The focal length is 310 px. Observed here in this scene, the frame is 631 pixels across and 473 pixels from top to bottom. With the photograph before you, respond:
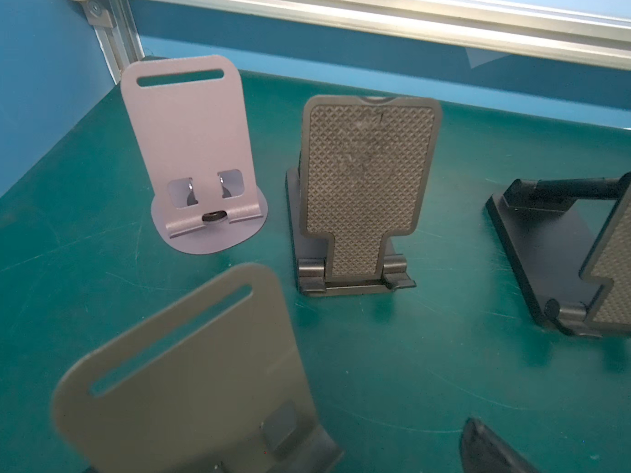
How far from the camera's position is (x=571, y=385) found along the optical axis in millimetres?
176

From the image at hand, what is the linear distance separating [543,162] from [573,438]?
0.25m

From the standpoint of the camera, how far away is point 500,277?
0.22 m

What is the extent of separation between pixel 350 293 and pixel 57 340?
0.17m

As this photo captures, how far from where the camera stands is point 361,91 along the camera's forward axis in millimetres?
371

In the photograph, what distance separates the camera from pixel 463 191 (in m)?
0.28

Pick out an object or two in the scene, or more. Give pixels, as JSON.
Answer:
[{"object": "grey stand", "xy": [180, 385]}]

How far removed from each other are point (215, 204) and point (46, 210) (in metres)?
0.14

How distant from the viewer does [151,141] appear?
0.16 meters

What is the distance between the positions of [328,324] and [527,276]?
0.14 meters

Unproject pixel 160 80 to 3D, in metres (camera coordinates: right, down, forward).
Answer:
(-0.077, -0.072, 0.155)

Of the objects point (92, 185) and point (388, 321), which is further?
point (92, 185)

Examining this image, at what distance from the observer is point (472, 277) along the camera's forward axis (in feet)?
0.71

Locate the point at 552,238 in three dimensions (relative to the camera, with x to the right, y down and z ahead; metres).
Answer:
(0.177, 0.003, 0.237)

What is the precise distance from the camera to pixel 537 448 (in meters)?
0.15

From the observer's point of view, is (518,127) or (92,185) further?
(518,127)

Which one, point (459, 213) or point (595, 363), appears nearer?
point (595, 363)

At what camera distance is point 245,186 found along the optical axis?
0.629ft
